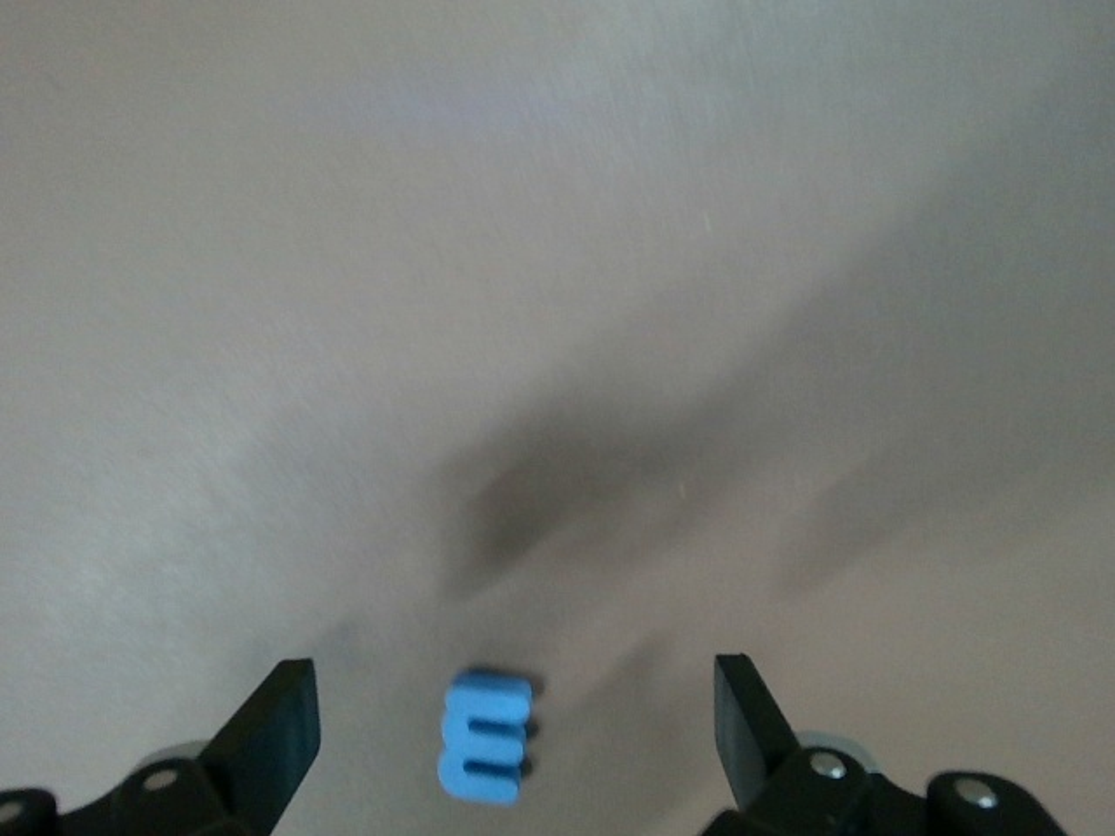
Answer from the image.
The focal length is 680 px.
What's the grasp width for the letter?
around 2.4 centimetres
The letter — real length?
around 3.8 centimetres
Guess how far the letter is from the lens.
around 18.9 centimetres
